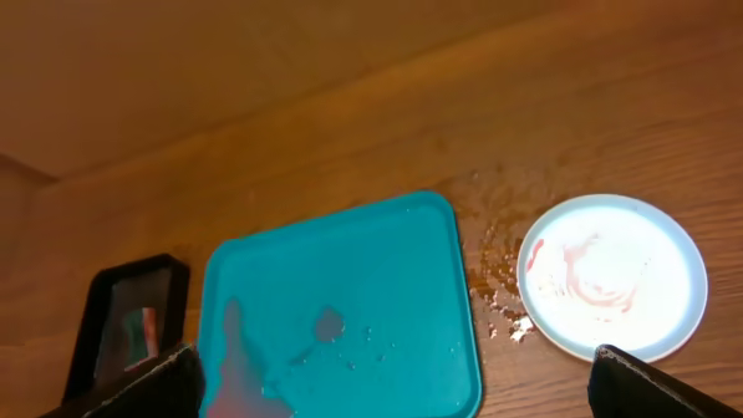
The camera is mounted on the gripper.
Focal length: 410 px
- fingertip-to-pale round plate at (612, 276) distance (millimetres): 423
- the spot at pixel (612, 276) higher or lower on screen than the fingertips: higher
